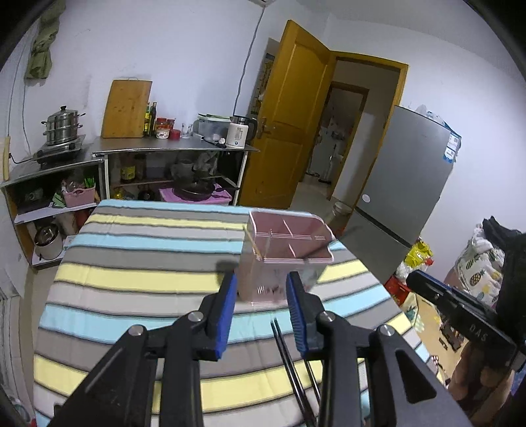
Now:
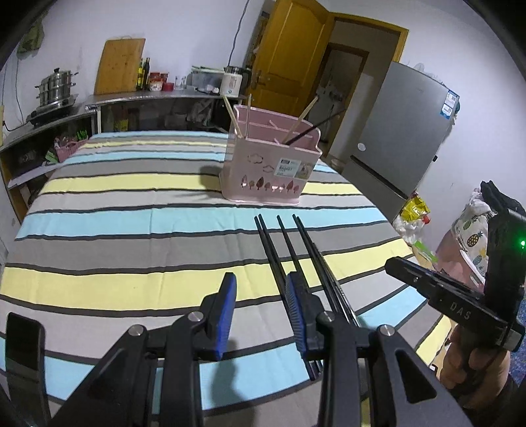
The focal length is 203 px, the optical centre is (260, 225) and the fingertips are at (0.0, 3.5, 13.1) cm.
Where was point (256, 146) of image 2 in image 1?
[273, 264]
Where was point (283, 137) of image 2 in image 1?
[297, 250]
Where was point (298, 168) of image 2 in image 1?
[311, 274]
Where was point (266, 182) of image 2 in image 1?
[281, 287]
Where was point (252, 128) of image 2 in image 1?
[269, 243]
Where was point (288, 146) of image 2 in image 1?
[303, 260]
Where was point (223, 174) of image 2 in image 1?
[239, 273]
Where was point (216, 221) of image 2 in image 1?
[237, 330]
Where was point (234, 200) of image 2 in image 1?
[251, 303]
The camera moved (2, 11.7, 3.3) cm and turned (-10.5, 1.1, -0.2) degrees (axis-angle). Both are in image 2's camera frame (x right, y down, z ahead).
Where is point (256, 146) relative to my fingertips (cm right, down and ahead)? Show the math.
Match in image 1: (273, 264)
Lens distortion: too large to triangulate
Estimated depth ≈ 27.5 cm
Right of the camera ≈ -0.6 cm
Down from the camera ≈ -11.4 cm
Offset = (right, down, depth) − fingertips = (-0.6, -11.4, 27.5) − (0.0, 3.5, 13.1) = (-0.6, -14.9, 14.4) cm
Is that point where the fingertips would close? no
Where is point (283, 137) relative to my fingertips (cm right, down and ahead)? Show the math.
Match in image 1: (297, 250)
Lens distortion: too large to triangulate
Estimated depth ≈ 32.0 cm
Right of the camera ≈ 3.9 cm
Down from the camera ≈ -14.9 cm
Offset = (right, down, depth) − fingertips = (3.9, -14.9, 32.0) − (0.0, 3.5, 13.1) = (3.9, -18.4, 18.9) cm
Is that point where the fingertips would close? no
